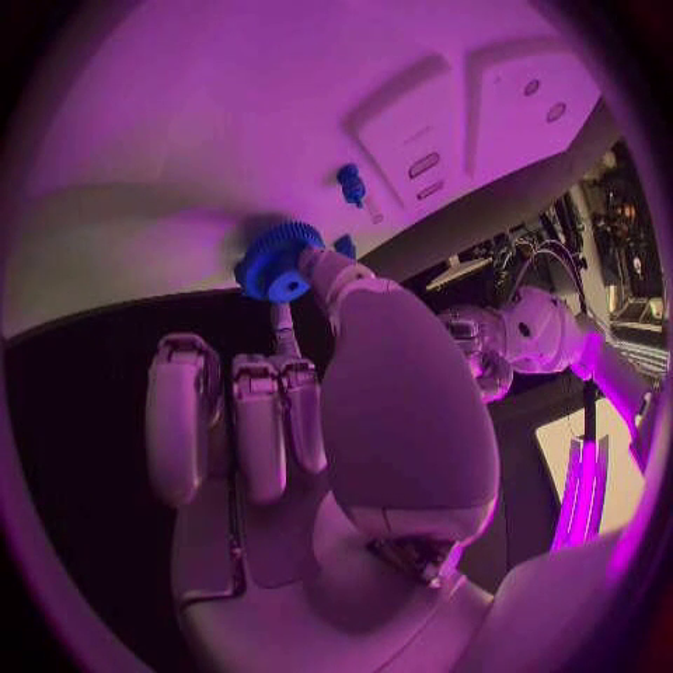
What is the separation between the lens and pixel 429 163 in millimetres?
97

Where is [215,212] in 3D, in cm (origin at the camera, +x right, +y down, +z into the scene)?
(-6.4, -5.5, 8.4)

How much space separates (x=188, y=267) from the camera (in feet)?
0.37

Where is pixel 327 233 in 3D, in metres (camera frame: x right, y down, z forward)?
(-0.004, -0.075, 0.163)

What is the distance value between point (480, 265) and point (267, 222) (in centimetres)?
160.0

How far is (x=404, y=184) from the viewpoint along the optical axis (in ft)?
0.38

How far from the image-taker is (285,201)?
0.10 metres

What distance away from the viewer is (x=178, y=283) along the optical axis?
0.404ft

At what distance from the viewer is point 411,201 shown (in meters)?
0.14

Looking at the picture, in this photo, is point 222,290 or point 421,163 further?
point 222,290

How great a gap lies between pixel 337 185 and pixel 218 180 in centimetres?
7.2

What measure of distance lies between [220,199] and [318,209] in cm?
6.9

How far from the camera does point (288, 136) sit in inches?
2.52

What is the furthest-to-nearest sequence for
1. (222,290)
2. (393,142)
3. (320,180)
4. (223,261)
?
(222,290)
(223,261)
(320,180)
(393,142)

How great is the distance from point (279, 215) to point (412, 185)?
100 millimetres

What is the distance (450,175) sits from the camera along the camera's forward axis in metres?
0.12

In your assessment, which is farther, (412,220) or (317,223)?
(412,220)
